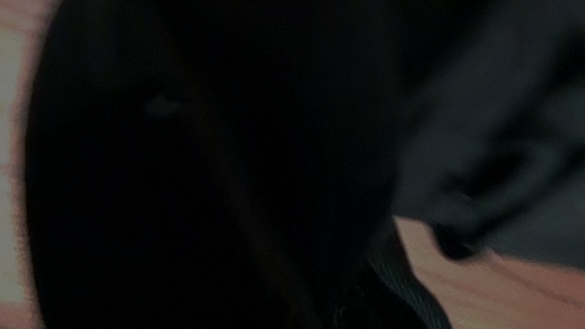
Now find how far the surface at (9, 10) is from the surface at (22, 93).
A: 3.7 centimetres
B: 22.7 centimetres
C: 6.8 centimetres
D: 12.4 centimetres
A

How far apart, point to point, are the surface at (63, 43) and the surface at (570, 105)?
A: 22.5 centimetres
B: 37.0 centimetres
A

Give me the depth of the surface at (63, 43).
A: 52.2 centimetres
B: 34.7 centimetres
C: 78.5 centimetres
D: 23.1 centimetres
D

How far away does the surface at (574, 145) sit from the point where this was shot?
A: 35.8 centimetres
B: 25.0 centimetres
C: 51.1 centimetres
B

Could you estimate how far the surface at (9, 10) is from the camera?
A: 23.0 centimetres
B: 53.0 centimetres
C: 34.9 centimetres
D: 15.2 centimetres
A

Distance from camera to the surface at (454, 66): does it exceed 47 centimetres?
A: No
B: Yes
A

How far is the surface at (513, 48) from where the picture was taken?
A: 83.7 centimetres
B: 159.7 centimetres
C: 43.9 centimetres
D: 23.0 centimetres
D

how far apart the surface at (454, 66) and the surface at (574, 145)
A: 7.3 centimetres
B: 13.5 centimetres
A

